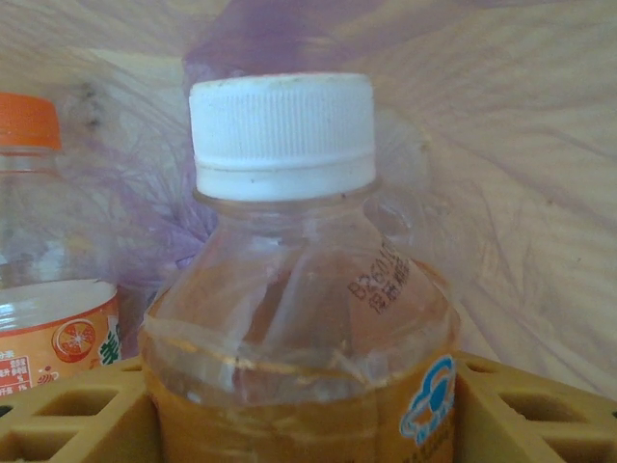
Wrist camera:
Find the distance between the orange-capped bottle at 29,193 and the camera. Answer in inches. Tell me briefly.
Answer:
The range from the camera to the orange-capped bottle at 29,193 is 5.2 in.
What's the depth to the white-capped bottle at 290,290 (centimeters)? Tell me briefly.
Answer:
From where the picture was taken, the white-capped bottle at 290,290 is about 6.9 cm away.
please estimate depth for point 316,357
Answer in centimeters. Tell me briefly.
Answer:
Measured from the camera, point 316,357 is 6.2 cm away.
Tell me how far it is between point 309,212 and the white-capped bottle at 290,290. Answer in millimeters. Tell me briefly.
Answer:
distance from point 309,212 to the white-capped bottle at 290,290 is roughly 15 mm
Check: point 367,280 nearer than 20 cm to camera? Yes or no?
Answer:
yes
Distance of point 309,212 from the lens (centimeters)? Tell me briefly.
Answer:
Point 309,212 sits 7.3 cm from the camera.
